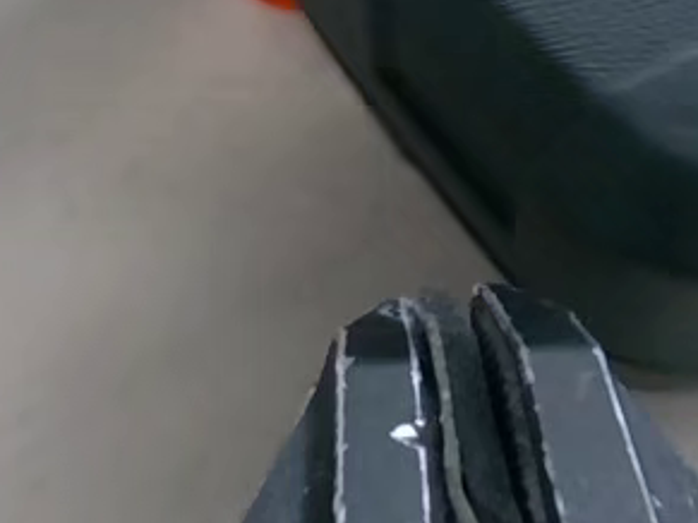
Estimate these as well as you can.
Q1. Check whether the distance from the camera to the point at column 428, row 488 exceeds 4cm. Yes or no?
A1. yes

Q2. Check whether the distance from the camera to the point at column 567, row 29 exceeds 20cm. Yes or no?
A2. no

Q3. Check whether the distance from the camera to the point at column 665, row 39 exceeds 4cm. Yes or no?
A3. yes

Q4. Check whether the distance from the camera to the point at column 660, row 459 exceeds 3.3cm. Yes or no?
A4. yes

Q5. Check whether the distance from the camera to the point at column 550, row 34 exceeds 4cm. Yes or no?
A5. yes

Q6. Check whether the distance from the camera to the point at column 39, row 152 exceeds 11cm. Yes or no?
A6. yes

